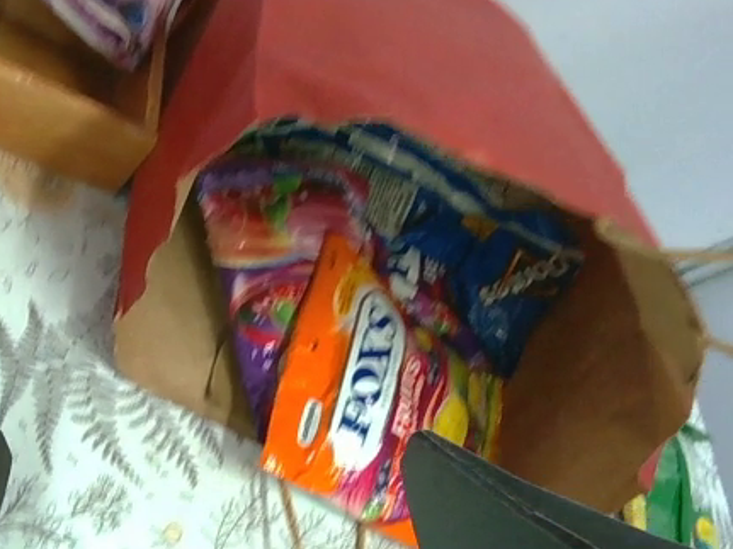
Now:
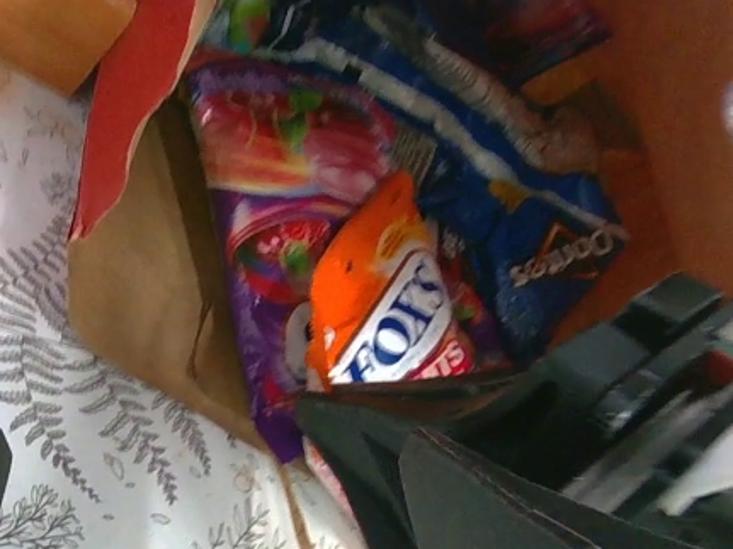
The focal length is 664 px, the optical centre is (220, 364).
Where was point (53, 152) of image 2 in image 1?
[104, 238]
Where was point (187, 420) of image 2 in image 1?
[206, 427]
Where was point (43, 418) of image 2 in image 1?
[103, 431]
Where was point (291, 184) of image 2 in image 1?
[277, 255]
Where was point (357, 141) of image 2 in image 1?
[332, 210]
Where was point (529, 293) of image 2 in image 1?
[497, 309]
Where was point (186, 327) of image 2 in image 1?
[204, 358]
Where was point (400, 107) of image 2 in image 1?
[383, 162]
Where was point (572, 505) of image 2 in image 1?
on the gripper
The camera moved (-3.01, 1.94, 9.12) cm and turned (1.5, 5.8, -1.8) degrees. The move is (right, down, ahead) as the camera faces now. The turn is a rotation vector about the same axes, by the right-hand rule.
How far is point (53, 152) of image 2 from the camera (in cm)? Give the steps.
Match in image 1: (104, 238)
Lens distortion: small
Without the rotation = (104, 238) rotated by (-1.5, -5.8, 1.8) degrees = (38, 249)
Parallax in y = 249 − 152 = 97 px
Pixels from centre = 249 − 364 = -115 px
Depth = (focal length × move down − pixels from centre × move ahead) ÷ parallax = (664 × 1.94 − (-115) × 9.12) ÷ 97 = (1288.16 − (-1048.8)) ÷ 97 = 2336.96 ÷ 97 = 24.1 cm
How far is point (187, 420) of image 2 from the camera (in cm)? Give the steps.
Match in image 1: (206, 427)
Lens distortion: small
Without the rotation = (206, 427) rotated by (-1.5, -5.8, 1.8) degrees = (136, 444)
Parallax in x = 136 − 187 = -51 px
Pixels from centre = 136 − 220 = -84 px
Depth = (focal length × move right − pixels from centre × move ahead) ÷ parallax = (664 × (-3.01) − (-84) × 9.12) ÷ (-51) = (-1998.64 − (-766.08)) ÷ (-51) = -1232.56 ÷ (-51) = 24.2 cm
